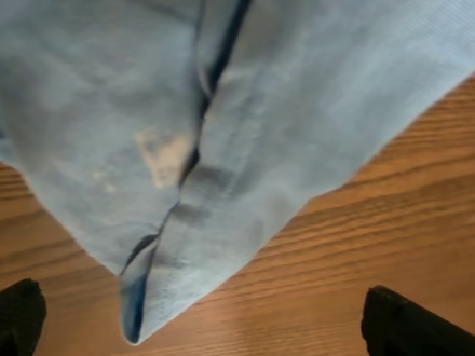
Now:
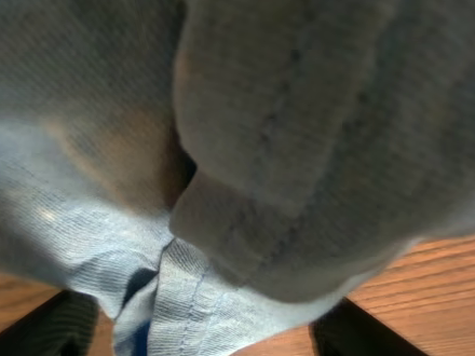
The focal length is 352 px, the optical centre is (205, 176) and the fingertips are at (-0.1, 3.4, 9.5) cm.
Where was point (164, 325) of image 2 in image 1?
[159, 270]
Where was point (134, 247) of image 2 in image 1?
[147, 218]
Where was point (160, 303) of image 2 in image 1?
[157, 256]
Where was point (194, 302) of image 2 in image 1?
[178, 255]
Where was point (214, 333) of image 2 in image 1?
[187, 282]
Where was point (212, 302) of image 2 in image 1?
[190, 254]
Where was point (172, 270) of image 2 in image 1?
[172, 225]
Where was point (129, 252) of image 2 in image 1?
[142, 224]
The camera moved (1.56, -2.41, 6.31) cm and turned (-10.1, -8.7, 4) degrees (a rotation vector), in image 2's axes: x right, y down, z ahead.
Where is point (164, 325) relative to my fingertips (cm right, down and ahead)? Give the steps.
Same point in image 1: (159, 270)
Lens distortion: small
With the camera's turn undone = (159, 270) rotated by (10.1, 8.7, -4) degrees = (218, 206)
Disparity in y = 206 - 325 = -119 px
Pixels from centre = 206 - 176 = 30 px
Depth = (focal length * move down - pixels from centre * move ahead) / disparity = (352 * (-2.41) - 30 * 6.31) / (-119) = (-848.32 - 189.3) / (-119) = -1037.62 / (-119) = 8.7 cm
Right of the camera = (x - centre x) * depth / focal length = (164 - 205) * 8.7 / 352 = -1.0 cm
Down from the camera = (y - centre y) * depth / focal length = (325 - 176) * 8.7 / 352 = 3.7 cm
From the fingertips = (right, down, depth) - fingertips = (-1.0, 3.7, 8.7) - (-0.1, 3.4, 9.5) = (-0.9, 0.3, -0.8) cm
Between the fingers? yes
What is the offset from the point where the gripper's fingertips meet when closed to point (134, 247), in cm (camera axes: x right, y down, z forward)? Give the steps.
Same point in image 1: (147, 218)
Lens distortion: small
With the camera's turn undone = (147, 218) rotated by (10.1, 8.7, -4) degrees = (202, 158)
Disparity in y = 158 - 247 = -89 px
Pixels from centre = 158 - 176 = -18 px
Depth = (focal length * move down - pixels from centre * move ahead) / disparity = (352 * (-2.41) - (-18) * 6.31) / (-89) = (-848.32 - (-113.58)) / (-89) = -734.74 / (-89) = 8.3 cm
Right of the camera = (x - centre x) * depth / focal length = (134 - 205) * 8.3 / 352 = -1.7 cm
Down from the camera = (y - centre y) * depth / focal length = (247 - 176) * 8.3 / 352 = 1.7 cm
From the fingertips = (right, down, depth) - fingertips = (-1.7, 1.7, 8.3) - (-0.1, 3.4, 9.5) = (-1.6, -1.7, -1.2) cm
Between the fingers? no
